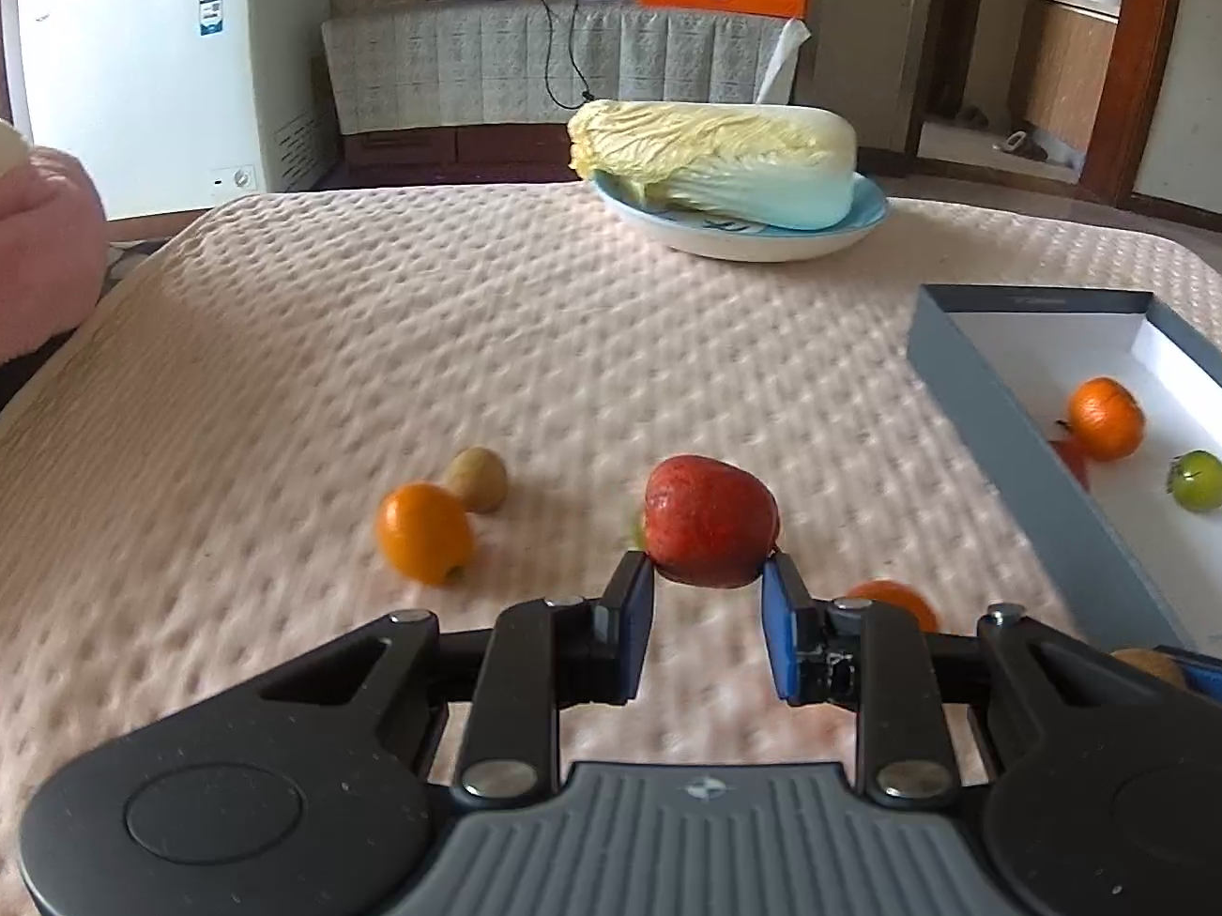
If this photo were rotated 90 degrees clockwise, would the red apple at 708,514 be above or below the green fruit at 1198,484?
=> above
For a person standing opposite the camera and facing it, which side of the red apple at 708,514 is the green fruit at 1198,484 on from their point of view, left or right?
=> left
